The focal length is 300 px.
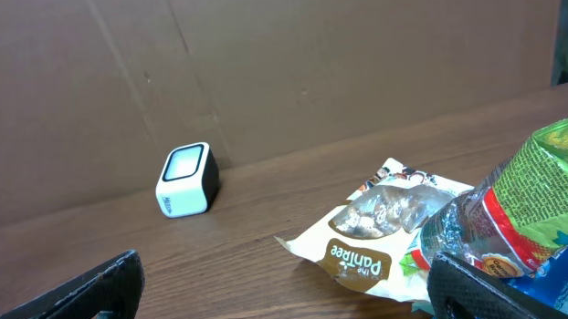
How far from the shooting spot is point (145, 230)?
52.3 cm

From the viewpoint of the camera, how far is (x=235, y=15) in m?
0.531

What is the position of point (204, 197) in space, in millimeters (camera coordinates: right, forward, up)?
(-135, 500, -64)

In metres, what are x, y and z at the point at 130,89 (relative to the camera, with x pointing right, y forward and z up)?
(-0.310, 0.593, 0.141)

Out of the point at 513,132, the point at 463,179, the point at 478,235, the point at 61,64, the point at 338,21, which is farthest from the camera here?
the point at 61,64

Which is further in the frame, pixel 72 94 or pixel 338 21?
pixel 72 94

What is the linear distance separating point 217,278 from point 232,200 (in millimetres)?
181

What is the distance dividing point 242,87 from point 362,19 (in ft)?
0.840

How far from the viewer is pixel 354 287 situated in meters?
0.265

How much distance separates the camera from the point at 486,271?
0.207 meters

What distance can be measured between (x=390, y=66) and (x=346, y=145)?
173 mm

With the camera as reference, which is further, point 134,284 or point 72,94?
point 72,94

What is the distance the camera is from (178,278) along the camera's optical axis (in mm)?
386

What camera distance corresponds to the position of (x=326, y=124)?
2.027 feet

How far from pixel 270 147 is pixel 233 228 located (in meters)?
0.237

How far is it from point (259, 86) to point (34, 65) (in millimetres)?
446

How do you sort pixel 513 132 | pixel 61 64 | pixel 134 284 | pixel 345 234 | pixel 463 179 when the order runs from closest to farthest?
pixel 134 284, pixel 345 234, pixel 463 179, pixel 513 132, pixel 61 64

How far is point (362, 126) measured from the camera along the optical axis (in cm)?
61.8

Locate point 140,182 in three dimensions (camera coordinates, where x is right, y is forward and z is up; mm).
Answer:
(-336, 689, -54)

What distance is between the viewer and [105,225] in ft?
1.911

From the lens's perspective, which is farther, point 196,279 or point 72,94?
point 72,94

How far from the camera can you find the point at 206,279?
14.63 inches

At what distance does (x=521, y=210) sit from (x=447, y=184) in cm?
17.2
